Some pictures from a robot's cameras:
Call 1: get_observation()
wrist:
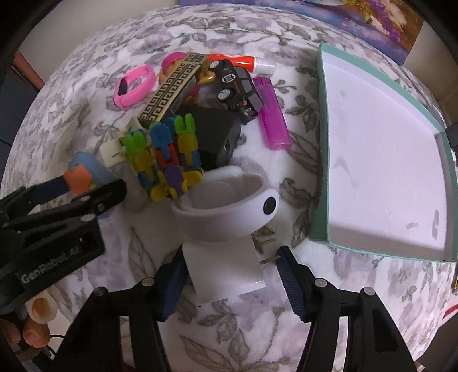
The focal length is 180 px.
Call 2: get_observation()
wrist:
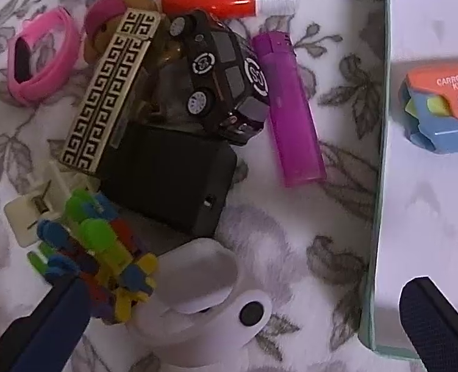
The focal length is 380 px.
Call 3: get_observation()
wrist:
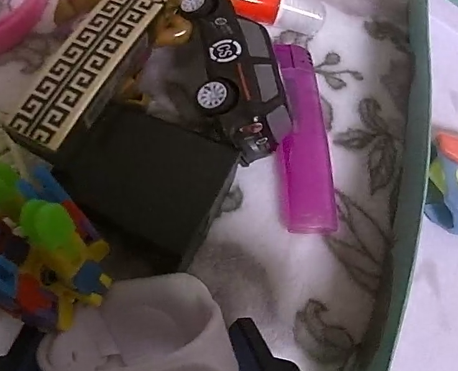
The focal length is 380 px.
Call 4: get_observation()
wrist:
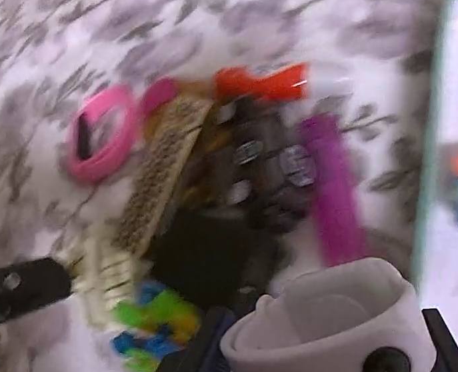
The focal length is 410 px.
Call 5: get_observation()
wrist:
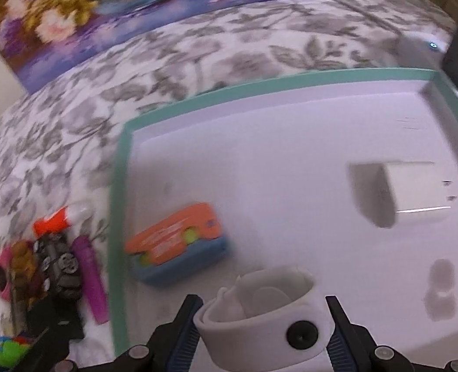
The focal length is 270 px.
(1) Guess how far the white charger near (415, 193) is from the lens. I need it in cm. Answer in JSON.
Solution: {"value_cm": 13.8}
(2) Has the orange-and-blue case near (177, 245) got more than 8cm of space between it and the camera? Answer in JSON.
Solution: {"value": true}
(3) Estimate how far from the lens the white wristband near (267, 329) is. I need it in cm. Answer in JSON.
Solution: {"value_cm": 7.2}
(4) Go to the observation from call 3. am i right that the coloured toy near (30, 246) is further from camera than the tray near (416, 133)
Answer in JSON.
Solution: {"value": false}
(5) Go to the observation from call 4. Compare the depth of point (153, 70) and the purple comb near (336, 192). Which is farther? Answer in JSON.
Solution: {"value": "point (153, 70)"}
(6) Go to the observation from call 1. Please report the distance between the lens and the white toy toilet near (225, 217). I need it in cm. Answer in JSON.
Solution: {"value_cm": 8.2}
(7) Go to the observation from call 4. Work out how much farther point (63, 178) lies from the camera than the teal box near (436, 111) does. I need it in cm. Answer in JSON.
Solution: {"value_cm": 11.3}
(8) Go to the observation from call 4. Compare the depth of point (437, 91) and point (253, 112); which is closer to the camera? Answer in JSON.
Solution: {"value": "point (437, 91)"}
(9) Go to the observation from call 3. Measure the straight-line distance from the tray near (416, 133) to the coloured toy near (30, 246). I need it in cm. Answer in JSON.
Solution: {"value_cm": 14.5}
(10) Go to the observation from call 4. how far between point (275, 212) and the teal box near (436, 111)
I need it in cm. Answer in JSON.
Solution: {"value_cm": 8.5}
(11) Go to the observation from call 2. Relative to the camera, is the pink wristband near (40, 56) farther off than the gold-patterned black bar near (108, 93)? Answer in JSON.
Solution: {"value": true}
